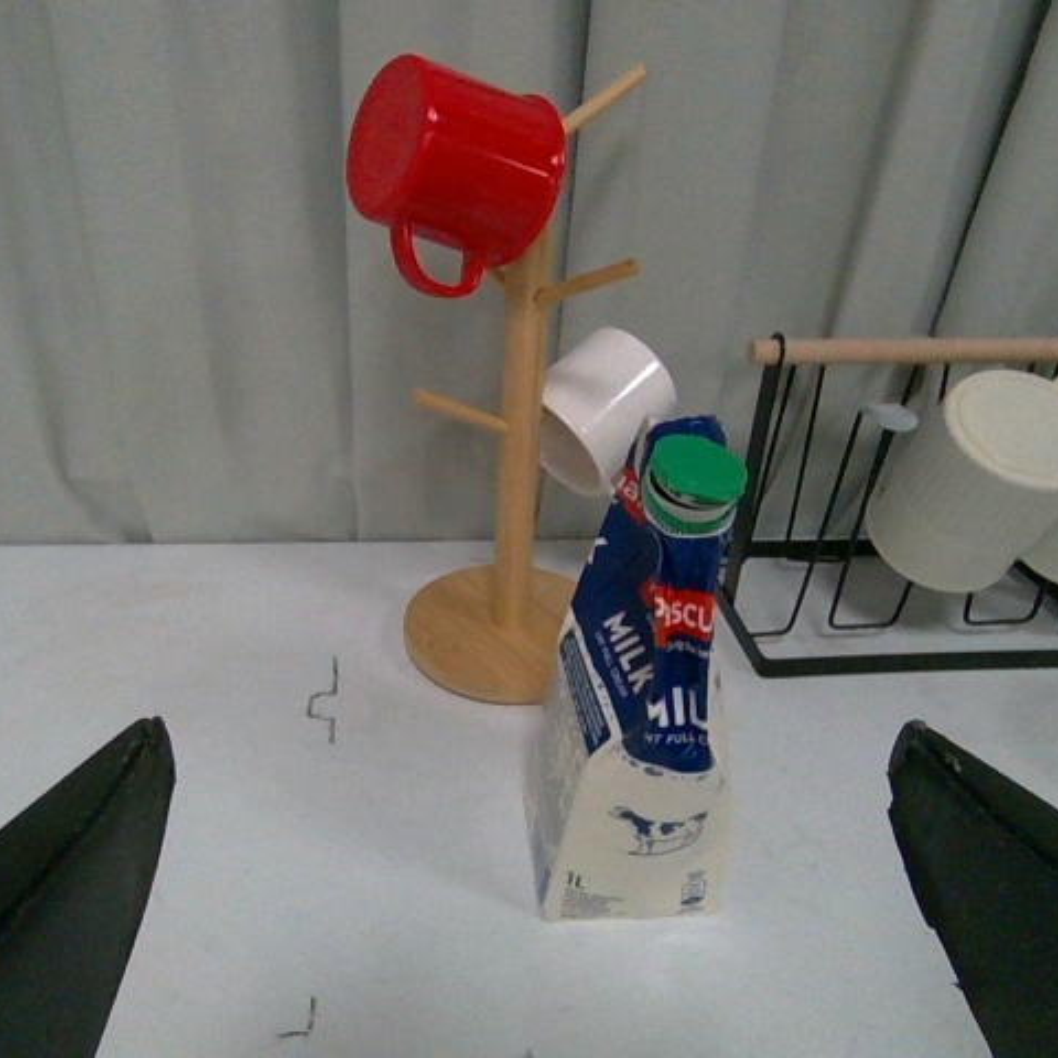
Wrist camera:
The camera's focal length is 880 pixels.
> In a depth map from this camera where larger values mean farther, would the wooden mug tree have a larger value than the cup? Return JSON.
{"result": "yes"}
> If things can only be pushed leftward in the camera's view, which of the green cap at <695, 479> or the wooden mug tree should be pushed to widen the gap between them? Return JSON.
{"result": "the wooden mug tree"}
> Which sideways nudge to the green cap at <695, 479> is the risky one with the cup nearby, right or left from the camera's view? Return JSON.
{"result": "left"}
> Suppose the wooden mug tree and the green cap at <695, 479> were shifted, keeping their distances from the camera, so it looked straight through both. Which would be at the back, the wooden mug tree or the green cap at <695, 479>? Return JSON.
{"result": "the wooden mug tree"}
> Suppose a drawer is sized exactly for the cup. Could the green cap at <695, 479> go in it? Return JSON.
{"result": "yes"}
